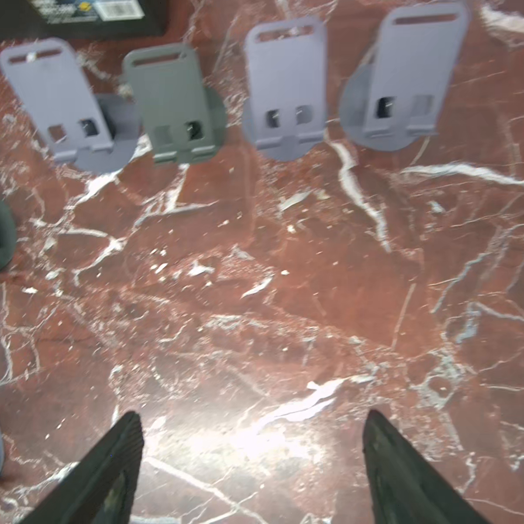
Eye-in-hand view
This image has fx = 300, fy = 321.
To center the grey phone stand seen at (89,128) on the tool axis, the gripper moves 15 cm left and 7 cm up.
